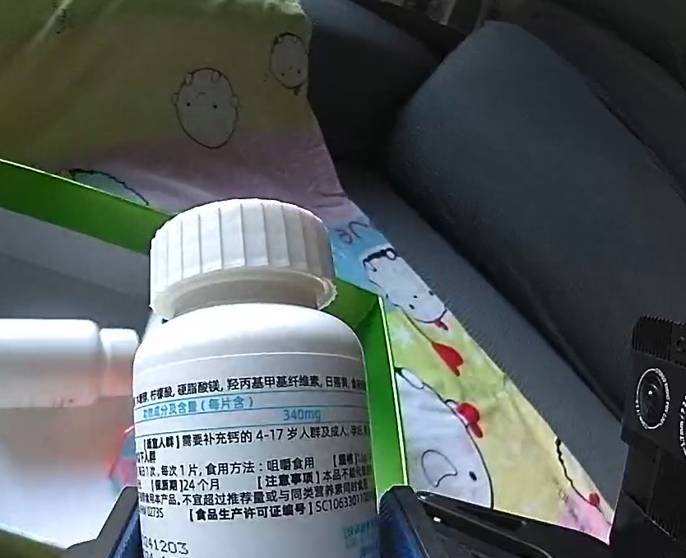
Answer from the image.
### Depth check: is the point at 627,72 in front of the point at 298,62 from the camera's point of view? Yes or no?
No

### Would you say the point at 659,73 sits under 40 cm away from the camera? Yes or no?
No

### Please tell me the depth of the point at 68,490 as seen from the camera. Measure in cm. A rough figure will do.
20 cm

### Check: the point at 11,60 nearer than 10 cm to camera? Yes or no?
No

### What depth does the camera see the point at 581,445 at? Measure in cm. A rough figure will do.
53 cm

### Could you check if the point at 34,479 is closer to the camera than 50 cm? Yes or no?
Yes

